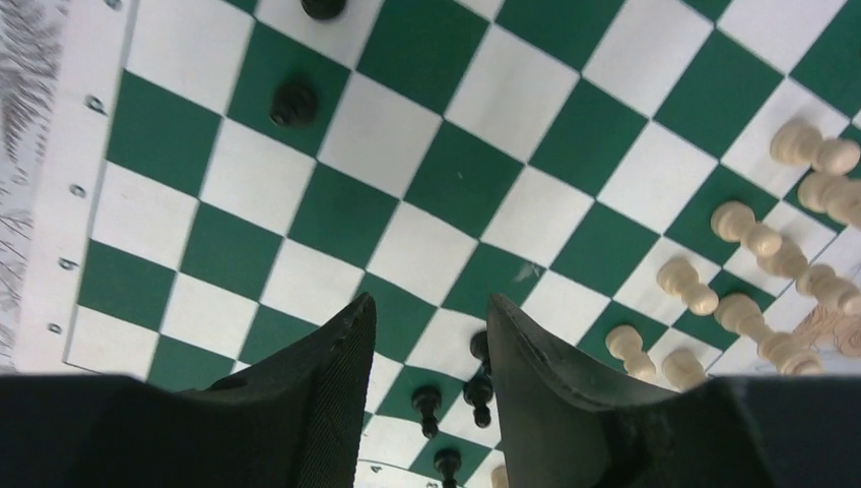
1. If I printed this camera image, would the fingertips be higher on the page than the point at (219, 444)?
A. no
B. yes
B. yes
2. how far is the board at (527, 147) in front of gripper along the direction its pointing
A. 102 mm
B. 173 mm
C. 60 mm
C. 60 mm
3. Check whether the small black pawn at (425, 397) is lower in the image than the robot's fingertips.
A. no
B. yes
B. yes
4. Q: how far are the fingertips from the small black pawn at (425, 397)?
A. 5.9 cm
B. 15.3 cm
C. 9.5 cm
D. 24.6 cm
C. 9.5 cm
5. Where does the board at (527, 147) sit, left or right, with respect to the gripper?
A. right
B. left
A. right
